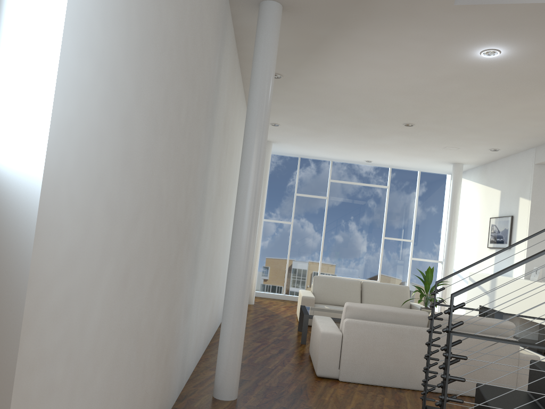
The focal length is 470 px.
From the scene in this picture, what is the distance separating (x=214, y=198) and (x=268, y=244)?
462 cm

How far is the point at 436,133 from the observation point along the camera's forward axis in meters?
5.47

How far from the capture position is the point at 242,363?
11.8 ft

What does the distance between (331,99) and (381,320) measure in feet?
7.39

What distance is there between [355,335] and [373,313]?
22 centimetres

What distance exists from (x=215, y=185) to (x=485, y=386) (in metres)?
2.05

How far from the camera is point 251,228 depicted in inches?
111

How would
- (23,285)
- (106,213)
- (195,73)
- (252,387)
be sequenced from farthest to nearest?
(252,387)
(195,73)
(106,213)
(23,285)

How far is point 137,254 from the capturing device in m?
1.52

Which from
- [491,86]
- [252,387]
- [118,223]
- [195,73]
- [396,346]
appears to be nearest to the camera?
[118,223]

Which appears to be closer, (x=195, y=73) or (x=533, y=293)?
(x=195, y=73)

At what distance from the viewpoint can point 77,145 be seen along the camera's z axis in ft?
3.21

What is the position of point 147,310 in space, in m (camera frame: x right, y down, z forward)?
(-0.46, 0.35, 1.75)

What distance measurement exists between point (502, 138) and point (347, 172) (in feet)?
9.80

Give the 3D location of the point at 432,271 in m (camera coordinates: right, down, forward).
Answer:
(1.62, 0.56, 4.77)

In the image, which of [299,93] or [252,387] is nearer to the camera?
[252,387]

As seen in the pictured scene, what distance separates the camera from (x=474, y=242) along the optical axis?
22.7ft

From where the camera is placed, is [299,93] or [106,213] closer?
[106,213]

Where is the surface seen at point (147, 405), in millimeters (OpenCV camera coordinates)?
(-512, 767, 1926)

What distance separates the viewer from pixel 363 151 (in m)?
6.93

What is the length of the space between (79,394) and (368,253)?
23.3 ft

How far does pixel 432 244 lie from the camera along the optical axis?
7971mm

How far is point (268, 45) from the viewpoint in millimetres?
2858
